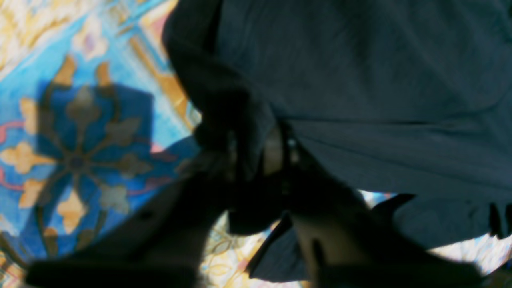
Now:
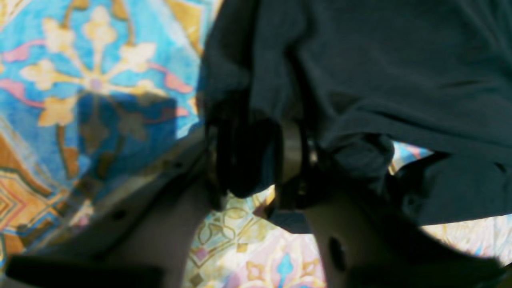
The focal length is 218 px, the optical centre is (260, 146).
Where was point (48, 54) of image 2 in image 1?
[26, 137]
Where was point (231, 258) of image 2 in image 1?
out of view
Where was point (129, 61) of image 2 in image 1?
[113, 137]
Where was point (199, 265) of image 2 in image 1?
out of view
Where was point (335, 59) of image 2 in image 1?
[313, 123]
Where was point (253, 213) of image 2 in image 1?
[237, 267]
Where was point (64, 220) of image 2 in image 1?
out of view
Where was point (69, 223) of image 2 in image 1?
out of view
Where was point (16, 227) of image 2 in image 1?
out of view
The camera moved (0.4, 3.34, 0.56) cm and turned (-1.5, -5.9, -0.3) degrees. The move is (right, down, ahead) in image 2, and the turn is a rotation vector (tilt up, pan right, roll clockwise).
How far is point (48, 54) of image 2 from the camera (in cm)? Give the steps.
Match in image 1: (26, 137)
Lens distortion: small
Without the rotation = (26, 137) rotated by (1.5, 5.9, 0.3) degrees = (69, 131)
Parallax in y = 131 - 54 = 77 px
Pixels from centre = 131 - 146 = -15 px
Depth = (focal length * move down - pixels from centre * move ahead) / parallax = (218 * 3.34 - (-15) * 0.56) / 77 = (728.12 - (-8.4)) / 77 = 736.52 / 77 = 9.6 cm
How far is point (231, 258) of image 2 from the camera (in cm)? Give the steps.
Match in image 1: out of view, so can't triangulate
Depth: about 14.3 cm
